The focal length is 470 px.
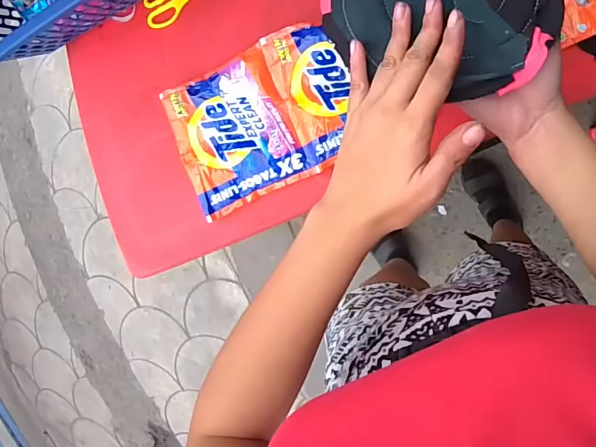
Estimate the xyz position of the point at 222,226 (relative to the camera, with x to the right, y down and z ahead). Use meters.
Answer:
(-0.083, 0.005, 0.506)

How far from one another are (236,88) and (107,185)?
203mm

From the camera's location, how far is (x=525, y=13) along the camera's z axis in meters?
0.240

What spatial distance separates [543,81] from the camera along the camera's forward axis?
0.831 feet

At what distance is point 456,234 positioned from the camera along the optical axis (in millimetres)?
1174

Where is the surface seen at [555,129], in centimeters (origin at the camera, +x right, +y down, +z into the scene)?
(16.5, -5.9, 26.5)

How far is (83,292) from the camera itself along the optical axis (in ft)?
4.690

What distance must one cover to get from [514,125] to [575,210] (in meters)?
0.072

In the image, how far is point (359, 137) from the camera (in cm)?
28.0

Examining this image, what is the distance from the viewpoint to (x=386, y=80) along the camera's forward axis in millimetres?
278

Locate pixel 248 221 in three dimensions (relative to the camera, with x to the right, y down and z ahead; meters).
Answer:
(-0.054, -0.001, 0.504)

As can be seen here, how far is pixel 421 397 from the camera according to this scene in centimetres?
19.0

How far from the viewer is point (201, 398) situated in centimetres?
31.2

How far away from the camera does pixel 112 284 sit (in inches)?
54.59
